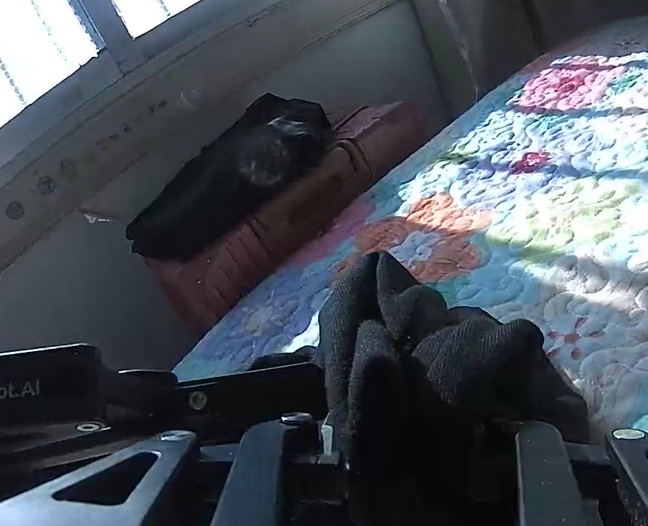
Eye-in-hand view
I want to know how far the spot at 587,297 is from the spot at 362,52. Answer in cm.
Close to 82.1 centimetres.
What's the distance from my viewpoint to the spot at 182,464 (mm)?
It's about 81 millimetres away.
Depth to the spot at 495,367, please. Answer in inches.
Maybe 4.2 inches.
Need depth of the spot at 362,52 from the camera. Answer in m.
I'd say 1.031 metres.
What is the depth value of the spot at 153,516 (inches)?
It's 2.6 inches away.
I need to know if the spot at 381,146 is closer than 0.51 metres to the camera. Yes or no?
no
